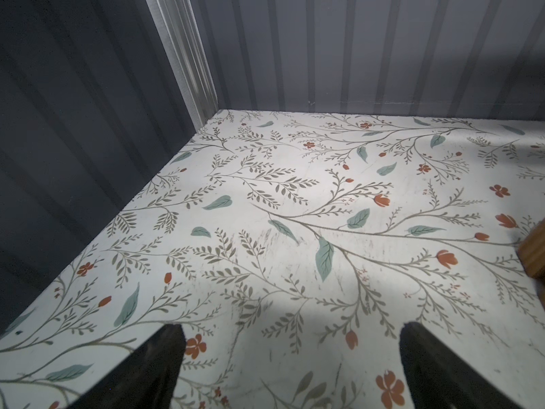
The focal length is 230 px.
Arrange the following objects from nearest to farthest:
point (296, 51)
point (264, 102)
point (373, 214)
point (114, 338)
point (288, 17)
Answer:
point (114, 338) → point (373, 214) → point (288, 17) → point (296, 51) → point (264, 102)

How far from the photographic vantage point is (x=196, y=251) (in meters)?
0.219

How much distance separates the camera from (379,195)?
233 millimetres

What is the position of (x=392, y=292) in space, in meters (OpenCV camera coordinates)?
(0.091, 0.062, 0.166)

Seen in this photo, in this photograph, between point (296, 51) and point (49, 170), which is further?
point (296, 51)

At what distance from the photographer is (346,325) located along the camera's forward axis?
0.514ft

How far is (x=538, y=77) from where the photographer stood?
0.925 ft

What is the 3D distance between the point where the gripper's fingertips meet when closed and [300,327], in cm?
7.4

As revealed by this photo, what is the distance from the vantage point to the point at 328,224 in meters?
0.218

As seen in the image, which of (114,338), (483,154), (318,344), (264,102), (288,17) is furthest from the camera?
(264,102)

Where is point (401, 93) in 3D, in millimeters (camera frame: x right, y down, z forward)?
(206, -166, 351)

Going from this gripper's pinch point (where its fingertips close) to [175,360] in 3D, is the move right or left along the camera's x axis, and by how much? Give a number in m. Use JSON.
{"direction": "left", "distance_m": 0.045}

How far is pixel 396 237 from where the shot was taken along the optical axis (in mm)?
196

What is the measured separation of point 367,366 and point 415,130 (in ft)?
0.940

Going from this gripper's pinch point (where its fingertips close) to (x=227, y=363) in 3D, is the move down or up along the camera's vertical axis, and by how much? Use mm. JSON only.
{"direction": "down", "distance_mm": 48}

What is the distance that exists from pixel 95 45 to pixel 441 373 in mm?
410

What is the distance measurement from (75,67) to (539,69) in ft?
1.875

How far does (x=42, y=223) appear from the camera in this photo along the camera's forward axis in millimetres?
259

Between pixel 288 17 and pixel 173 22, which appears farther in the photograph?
pixel 173 22

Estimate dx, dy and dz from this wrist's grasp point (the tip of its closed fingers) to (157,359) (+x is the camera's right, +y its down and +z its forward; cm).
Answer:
(-4.6, -0.1, -1.3)

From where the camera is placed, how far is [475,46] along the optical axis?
0.286 meters

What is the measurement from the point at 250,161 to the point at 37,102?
218mm

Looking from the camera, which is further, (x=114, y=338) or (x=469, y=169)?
(x=469, y=169)

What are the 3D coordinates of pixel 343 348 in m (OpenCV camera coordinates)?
(0.047, 0.089, 0.148)

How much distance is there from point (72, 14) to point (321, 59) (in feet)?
1.021

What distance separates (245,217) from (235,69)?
29.9cm

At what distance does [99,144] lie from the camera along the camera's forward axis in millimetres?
305
